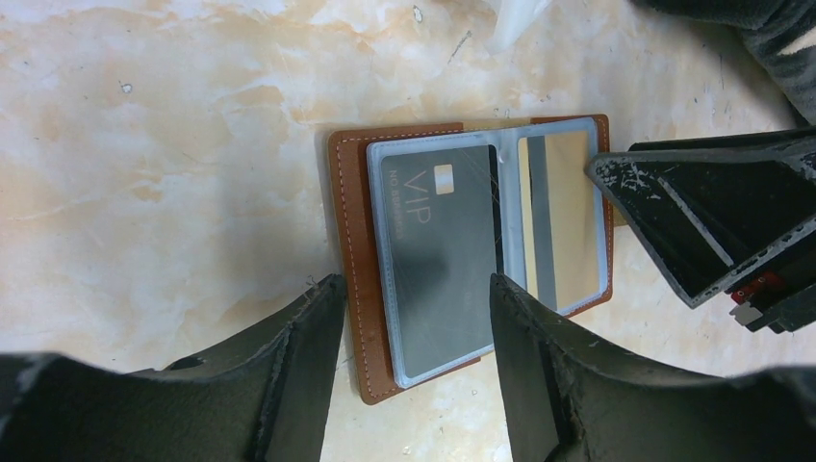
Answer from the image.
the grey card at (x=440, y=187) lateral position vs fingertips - 0.010 meters to the right
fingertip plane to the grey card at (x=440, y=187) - 0.034 meters
